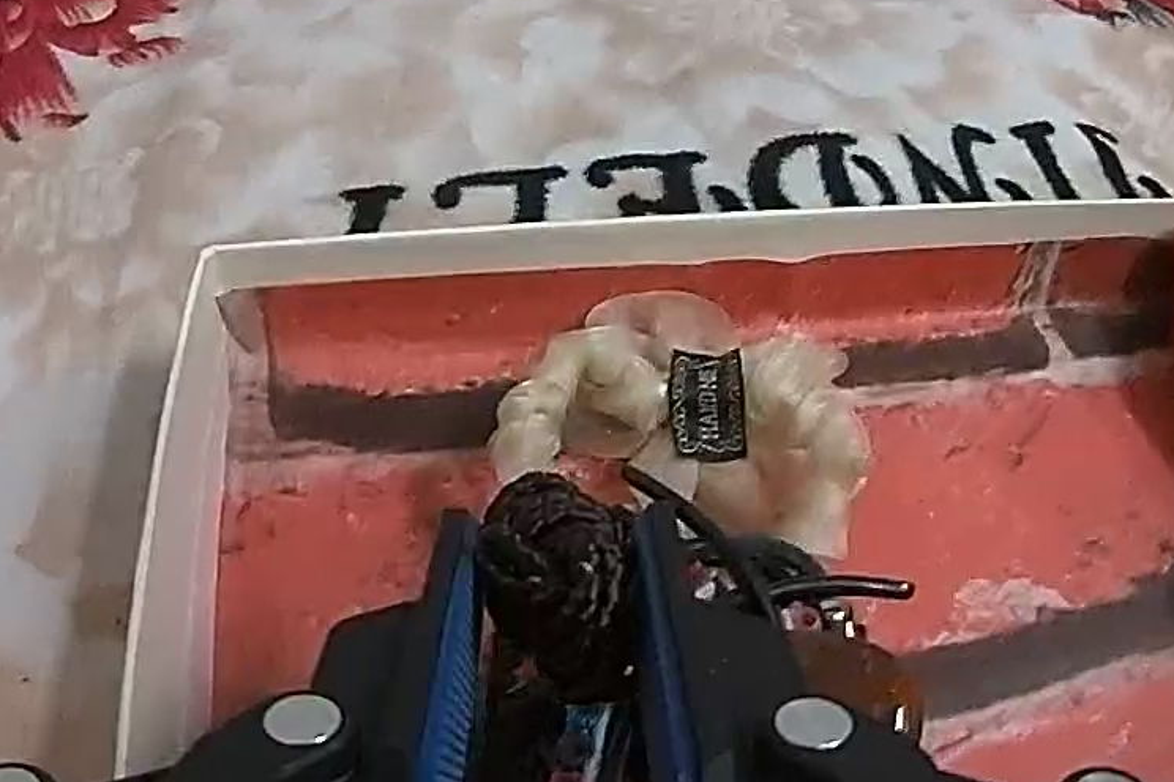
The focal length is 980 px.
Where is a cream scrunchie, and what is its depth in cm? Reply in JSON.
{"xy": [682, 429], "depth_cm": 18.7}
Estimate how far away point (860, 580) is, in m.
0.15
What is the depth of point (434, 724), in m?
0.08
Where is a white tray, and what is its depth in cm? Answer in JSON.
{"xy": [193, 494], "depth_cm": 16.9}
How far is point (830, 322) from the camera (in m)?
0.23
